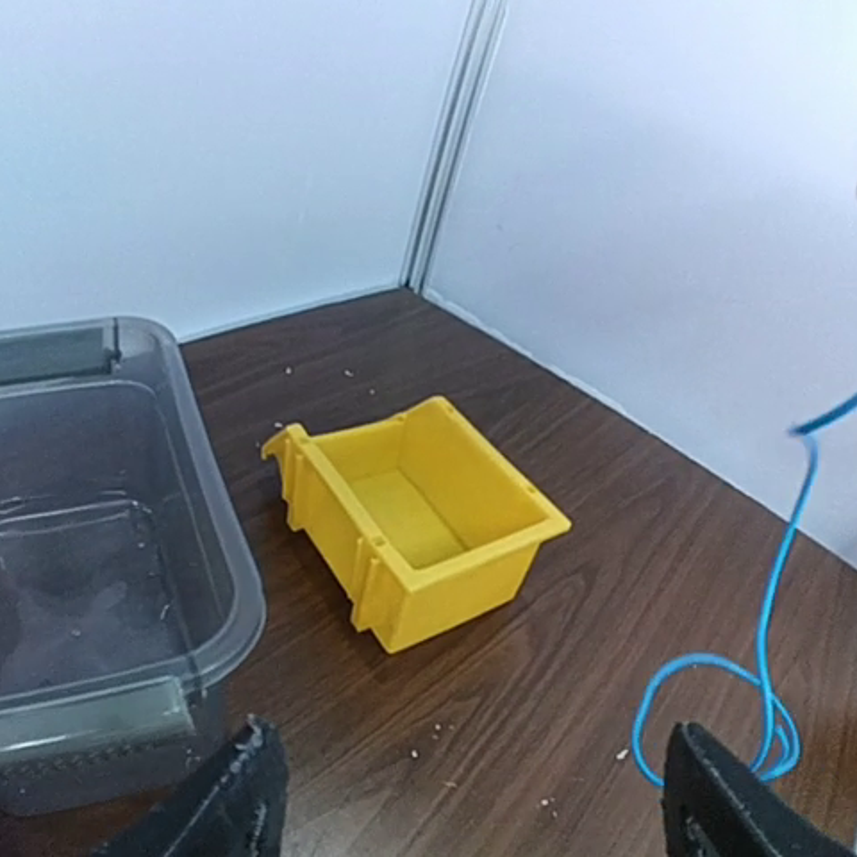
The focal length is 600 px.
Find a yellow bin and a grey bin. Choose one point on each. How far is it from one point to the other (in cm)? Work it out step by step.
Yellow bin: pixel (420, 516), depth ≈ 43.8 cm
Grey bin: pixel (74, 593), depth ≈ 29.9 cm
Difference across the image ≈ 20.4 cm
Depth difference = 43.8 - 29.9 = 13.9 cm
Total distance = sqrt(difference across the image^2 + depth difference^2) = sqrt(20.4^2 + 13.9^2) = 24.7 cm
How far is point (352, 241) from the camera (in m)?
0.706
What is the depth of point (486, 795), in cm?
28.1
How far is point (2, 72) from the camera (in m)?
0.287
